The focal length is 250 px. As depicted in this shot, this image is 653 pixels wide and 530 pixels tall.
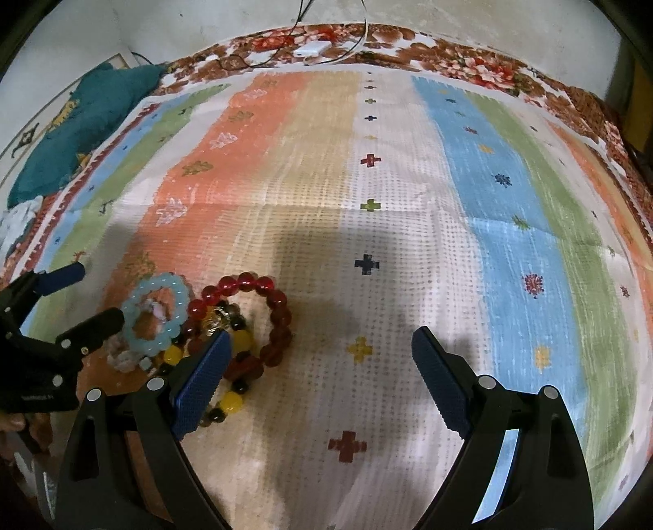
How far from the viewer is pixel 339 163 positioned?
22.7cm

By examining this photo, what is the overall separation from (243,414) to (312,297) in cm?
8.4

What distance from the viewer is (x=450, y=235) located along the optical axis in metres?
0.173

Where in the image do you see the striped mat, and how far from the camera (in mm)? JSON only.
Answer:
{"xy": [408, 204], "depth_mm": 192}

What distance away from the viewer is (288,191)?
210 mm

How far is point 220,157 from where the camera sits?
0.253 metres

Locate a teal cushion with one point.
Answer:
(85,126)

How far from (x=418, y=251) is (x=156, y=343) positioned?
0.637 ft

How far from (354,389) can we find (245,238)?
0.134m

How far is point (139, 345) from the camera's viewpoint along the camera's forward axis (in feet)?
0.449

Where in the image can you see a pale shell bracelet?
(124, 358)

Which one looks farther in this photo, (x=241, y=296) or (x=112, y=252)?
(x=112, y=252)

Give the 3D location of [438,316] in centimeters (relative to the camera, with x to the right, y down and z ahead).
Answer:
(7.0, 3.1, 14.4)

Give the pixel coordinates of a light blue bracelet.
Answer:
(157, 314)

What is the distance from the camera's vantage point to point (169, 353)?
0.456ft

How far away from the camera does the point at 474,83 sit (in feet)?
1.275

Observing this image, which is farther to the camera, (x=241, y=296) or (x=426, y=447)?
(x=241, y=296)

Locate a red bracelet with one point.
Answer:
(261, 318)

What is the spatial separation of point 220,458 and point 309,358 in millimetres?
85

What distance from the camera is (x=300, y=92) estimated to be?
13.27 inches

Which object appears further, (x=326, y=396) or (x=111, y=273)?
(x=111, y=273)

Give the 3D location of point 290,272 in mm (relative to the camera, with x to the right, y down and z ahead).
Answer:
(-24, 3, 169)
